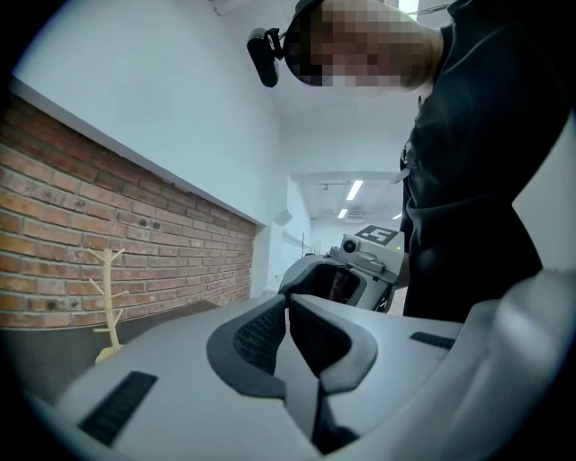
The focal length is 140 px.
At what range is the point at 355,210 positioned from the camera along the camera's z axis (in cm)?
422.0

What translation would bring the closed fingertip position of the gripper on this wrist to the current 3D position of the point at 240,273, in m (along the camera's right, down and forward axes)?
(-0.457, 0.395, 1.154)

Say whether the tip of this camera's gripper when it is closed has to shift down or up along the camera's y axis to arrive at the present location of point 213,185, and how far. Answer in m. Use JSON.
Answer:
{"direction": "up", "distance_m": 0.307}

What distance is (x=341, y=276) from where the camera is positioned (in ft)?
0.53

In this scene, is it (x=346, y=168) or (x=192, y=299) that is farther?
(x=346, y=168)

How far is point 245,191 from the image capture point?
3.534ft

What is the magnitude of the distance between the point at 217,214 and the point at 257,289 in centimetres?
93.2

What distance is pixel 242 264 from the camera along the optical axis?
1.30 m

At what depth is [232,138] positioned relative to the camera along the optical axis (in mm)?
863

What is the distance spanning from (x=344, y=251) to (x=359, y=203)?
14.523 ft

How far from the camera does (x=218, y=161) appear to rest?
0.75 metres

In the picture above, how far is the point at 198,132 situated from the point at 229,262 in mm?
972

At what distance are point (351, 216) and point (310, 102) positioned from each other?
3.77m

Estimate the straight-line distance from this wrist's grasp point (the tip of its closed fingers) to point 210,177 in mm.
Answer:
815

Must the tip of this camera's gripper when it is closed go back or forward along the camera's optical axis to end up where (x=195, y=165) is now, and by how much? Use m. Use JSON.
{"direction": "forward", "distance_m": 0.482}

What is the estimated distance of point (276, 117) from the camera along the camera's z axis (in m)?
1.75

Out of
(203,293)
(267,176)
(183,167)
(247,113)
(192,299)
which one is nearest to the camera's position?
(183,167)

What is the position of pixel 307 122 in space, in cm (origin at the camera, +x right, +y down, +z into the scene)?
(33.7, -170.3, 188.8)

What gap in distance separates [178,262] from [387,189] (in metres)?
4.25

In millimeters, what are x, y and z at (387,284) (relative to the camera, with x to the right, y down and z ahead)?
(120, 67, 134)

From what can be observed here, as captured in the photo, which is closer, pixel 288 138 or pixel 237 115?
pixel 237 115

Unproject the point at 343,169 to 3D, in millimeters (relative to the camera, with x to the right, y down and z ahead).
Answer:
(729, -745, 1604)

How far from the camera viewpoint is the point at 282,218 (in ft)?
5.48

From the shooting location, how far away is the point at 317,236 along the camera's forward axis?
4.79 metres

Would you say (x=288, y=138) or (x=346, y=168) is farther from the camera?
(x=288, y=138)

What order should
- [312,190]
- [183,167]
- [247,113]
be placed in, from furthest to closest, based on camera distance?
[312,190] → [247,113] → [183,167]

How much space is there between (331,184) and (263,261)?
2747mm
